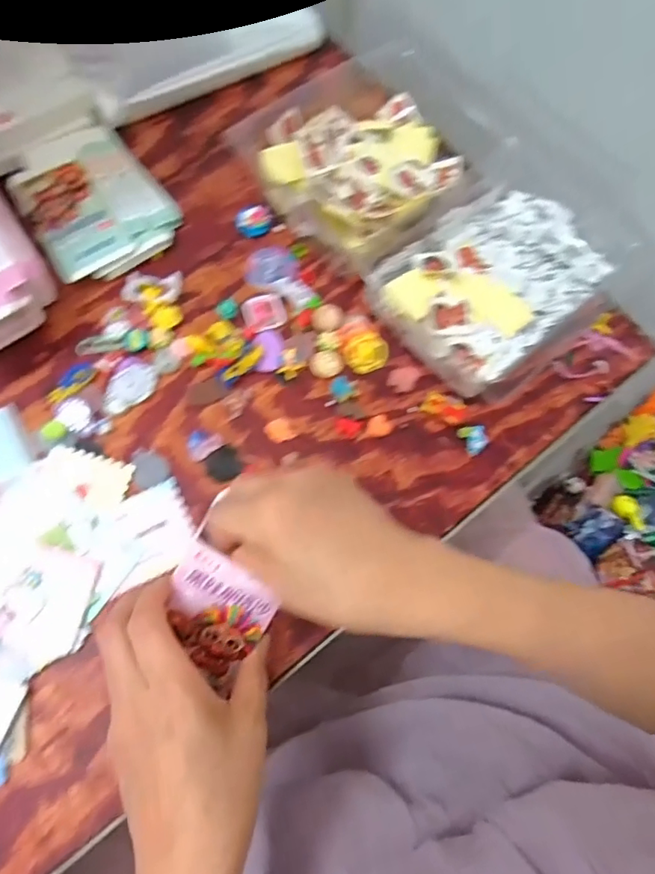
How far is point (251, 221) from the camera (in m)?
0.472
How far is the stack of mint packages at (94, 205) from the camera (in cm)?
46.7
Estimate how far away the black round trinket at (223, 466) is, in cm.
40.1
